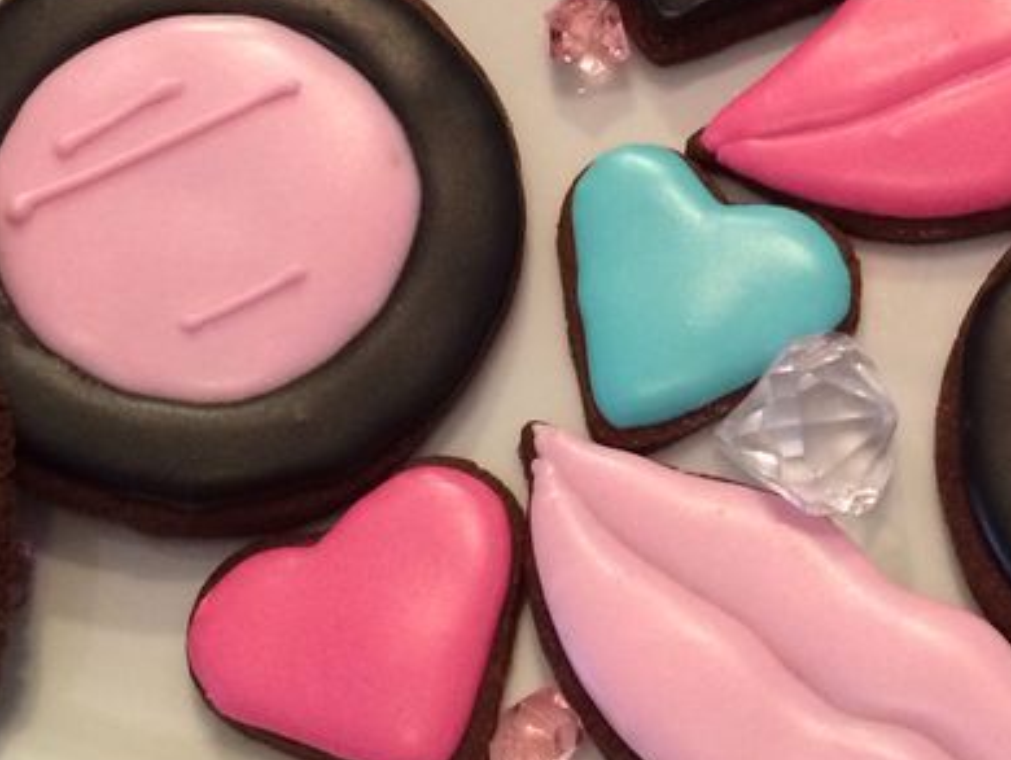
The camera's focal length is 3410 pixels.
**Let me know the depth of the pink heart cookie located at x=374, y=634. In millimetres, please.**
about 391 millimetres

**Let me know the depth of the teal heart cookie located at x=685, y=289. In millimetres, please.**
about 403 millimetres

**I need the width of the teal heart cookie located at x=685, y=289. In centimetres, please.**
about 3.4 centimetres

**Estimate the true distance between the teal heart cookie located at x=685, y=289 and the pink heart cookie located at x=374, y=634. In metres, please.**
about 0.054 metres

